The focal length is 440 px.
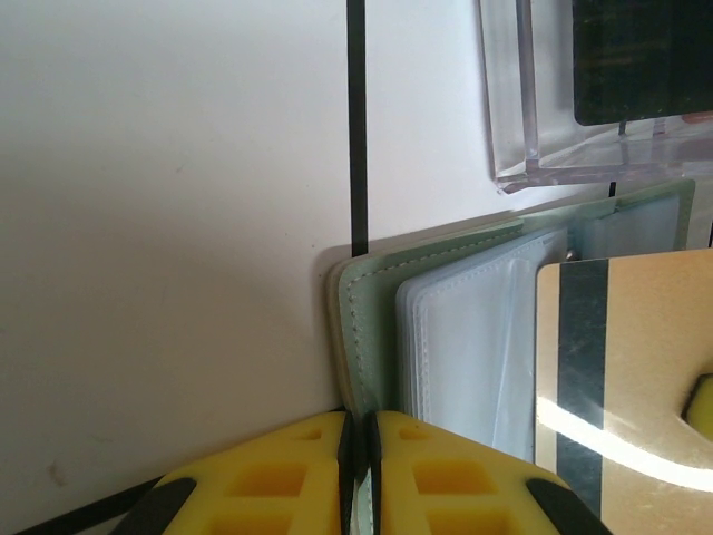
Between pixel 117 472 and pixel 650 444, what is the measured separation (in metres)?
0.129

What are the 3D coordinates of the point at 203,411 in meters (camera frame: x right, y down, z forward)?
(-0.026, 0.024, 0.074)

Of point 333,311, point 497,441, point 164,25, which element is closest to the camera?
point 164,25

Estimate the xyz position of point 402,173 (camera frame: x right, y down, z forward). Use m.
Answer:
(0.010, -0.020, 0.089)

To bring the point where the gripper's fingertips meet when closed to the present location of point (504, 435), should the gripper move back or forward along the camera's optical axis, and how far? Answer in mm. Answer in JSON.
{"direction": "forward", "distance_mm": 20}

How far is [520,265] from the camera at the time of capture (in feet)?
0.349

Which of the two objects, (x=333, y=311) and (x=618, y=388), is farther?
(x=618, y=388)

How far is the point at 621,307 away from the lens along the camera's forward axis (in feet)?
0.365

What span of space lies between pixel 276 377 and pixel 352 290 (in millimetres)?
21

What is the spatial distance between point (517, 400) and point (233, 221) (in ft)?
0.283

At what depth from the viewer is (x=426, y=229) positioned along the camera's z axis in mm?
96

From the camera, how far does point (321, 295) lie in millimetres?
83

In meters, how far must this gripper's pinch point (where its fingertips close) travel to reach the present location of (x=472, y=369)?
0.029

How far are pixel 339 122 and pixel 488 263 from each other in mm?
46

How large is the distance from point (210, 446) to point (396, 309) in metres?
0.043

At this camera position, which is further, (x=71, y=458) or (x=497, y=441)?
(x=497, y=441)

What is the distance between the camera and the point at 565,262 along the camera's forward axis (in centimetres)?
11.0

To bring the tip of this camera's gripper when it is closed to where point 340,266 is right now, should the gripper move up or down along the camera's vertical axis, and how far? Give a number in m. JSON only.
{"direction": "up", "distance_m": 0.035}

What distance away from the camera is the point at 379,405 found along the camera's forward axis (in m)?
0.091

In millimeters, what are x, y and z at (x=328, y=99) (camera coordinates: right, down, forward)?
(-5, -30, 77)

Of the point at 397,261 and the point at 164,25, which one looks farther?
the point at 397,261

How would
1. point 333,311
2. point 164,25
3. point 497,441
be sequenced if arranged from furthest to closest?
point 497,441 → point 333,311 → point 164,25

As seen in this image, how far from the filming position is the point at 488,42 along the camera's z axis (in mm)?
96

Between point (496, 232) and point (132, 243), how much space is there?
78 millimetres

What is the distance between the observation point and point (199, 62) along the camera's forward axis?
0.208 ft

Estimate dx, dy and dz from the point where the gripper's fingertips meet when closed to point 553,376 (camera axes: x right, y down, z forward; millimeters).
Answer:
(51, -6, 22)

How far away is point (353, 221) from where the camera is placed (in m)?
0.085
